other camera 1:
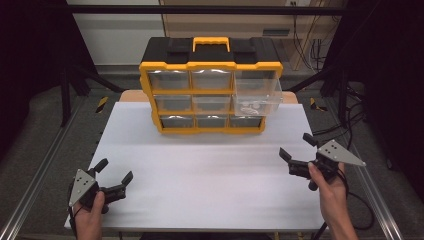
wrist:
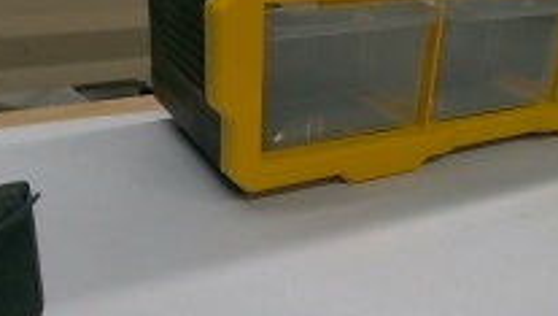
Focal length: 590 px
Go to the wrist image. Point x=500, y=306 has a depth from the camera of 26 cm.
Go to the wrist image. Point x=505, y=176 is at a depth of 37 cm.
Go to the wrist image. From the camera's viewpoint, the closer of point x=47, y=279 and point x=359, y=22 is point x=47, y=279.
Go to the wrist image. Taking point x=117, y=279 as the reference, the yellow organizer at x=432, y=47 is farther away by 9 cm.
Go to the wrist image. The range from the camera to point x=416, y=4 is 33 cm.
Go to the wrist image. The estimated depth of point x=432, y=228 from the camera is 31 cm.
